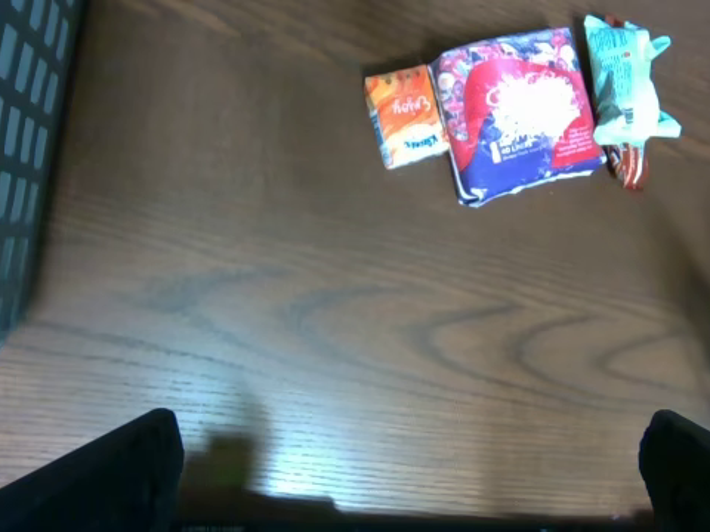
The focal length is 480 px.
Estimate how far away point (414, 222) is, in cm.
42.7
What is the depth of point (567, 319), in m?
0.47
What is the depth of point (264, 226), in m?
0.39
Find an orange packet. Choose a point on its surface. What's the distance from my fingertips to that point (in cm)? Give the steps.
Where the fingertips would meet: at (405, 436), depth: about 9.5 cm
Orange packet: at (398, 90), depth: about 38.7 cm
Forward = object depth - fingertip depth = 38.7 - 9.5 = 29.2 cm
Right of the fingertips: about -0.9 cm
Down from the fingertips: about -17.6 cm
Straight-line distance = sqrt(forward^2 + right^2 + down^2) = sqrt(29.2^2 + (-0.9)^2 + (-17.6)^2) = 34.1 cm
